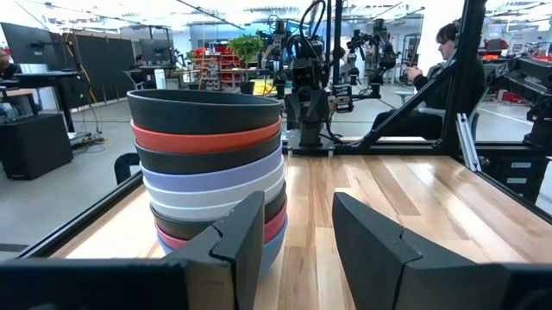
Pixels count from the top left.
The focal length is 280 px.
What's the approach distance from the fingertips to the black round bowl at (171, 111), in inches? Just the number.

4.8

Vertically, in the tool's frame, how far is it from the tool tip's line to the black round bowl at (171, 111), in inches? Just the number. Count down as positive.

-0.6

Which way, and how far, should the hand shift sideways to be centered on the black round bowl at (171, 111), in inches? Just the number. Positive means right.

-3.7

